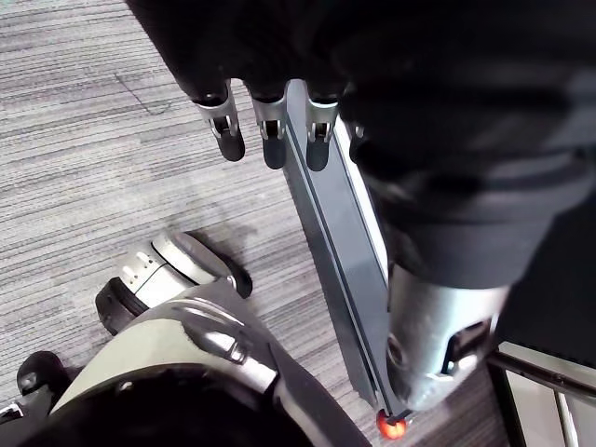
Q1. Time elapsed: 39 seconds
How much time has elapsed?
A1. 39 seconds

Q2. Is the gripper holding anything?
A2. Nothing that can be seen

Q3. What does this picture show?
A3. A close-up view from a robot's wrist shows a black and silver robotic hand above a grey streaked floor, with a caster wheel and a dark grey metal beam below.

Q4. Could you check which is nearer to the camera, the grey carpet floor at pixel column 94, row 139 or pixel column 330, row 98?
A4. That would be pixel column 330, row 98.

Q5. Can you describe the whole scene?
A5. Black robotic fingers with metal joints reach in from the top and right, over a floor with a grey streaked pattern. Below them are a long dark grey beam and a wheeled base with a caster at the lower left. A small shiny red-orange object sits near the bottom end of the beam.

